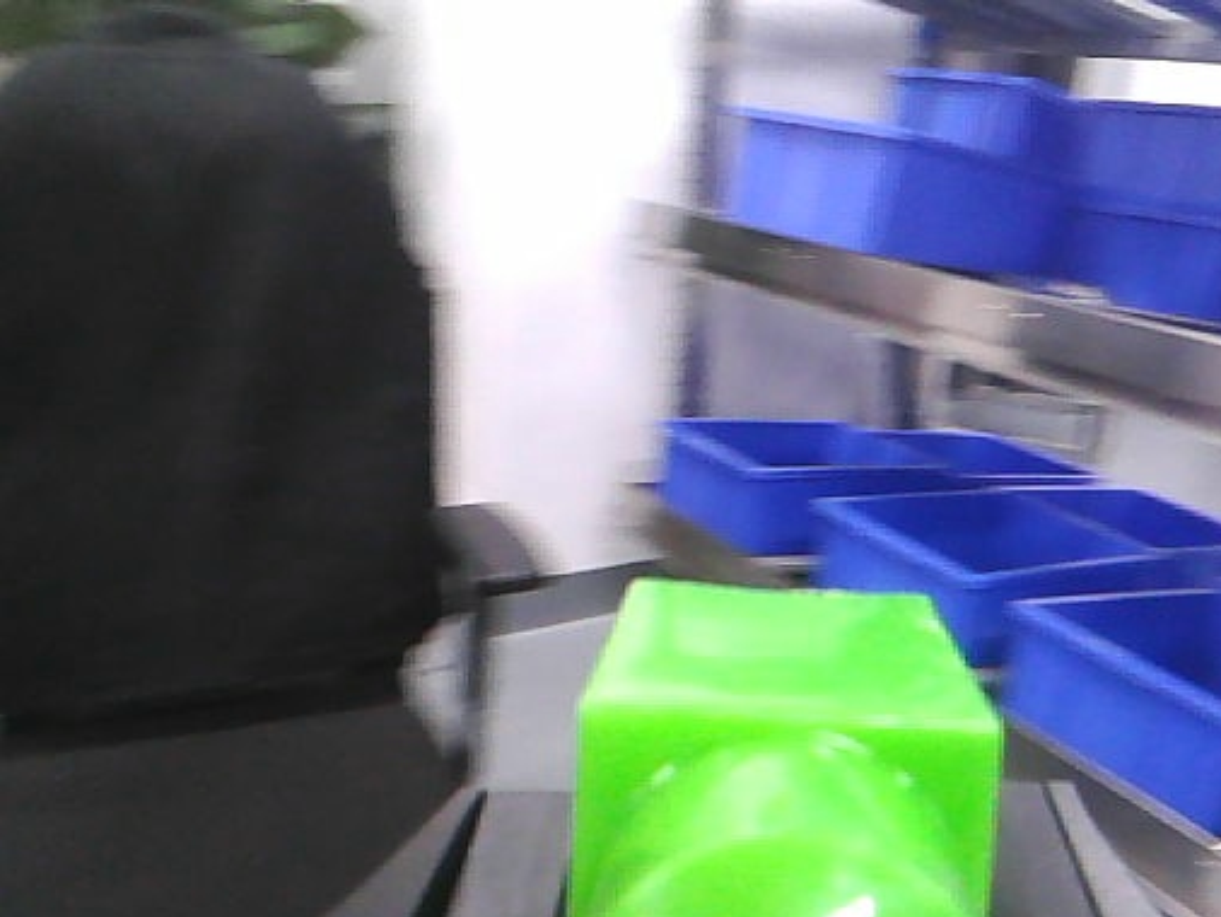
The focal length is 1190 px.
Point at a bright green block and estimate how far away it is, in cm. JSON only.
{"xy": [783, 845], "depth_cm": 8.0}
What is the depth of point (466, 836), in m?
0.104
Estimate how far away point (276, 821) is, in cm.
122.0
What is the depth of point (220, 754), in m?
1.311
